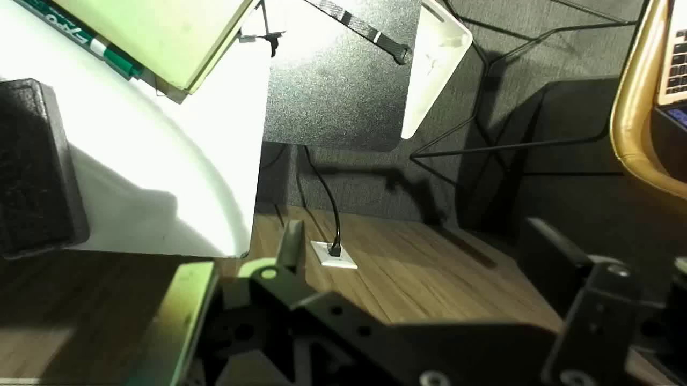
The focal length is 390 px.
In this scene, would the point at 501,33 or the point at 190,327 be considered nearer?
the point at 190,327

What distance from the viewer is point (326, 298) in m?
0.094

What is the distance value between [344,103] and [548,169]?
122.7 cm

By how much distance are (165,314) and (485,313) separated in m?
0.781

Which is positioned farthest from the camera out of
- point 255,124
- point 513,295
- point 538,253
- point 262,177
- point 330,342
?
point 262,177

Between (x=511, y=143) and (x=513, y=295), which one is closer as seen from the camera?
(x=513, y=295)

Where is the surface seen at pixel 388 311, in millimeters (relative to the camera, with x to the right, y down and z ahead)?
(82, 210, 705)

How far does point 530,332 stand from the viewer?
0.306 feet

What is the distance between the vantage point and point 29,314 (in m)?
0.488

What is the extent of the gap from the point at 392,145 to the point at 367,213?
0.987m

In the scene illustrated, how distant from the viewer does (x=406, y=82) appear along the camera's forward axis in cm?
42.7

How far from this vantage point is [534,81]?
1467mm

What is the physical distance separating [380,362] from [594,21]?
182.6 cm

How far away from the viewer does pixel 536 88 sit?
1.476 metres

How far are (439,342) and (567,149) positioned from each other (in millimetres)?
1467

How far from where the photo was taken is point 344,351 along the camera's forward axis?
81mm

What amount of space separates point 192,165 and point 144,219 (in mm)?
59

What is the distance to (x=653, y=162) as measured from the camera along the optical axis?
2.206 feet

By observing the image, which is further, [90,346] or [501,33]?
[501,33]

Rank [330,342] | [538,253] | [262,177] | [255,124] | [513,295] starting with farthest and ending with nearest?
[262,177] → [513,295] → [255,124] → [538,253] → [330,342]

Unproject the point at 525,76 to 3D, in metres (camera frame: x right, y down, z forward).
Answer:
(0.673, -0.433, 1.456)

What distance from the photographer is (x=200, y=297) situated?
0.099 metres

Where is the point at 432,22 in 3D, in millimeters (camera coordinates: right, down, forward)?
(280, -538, 1231)
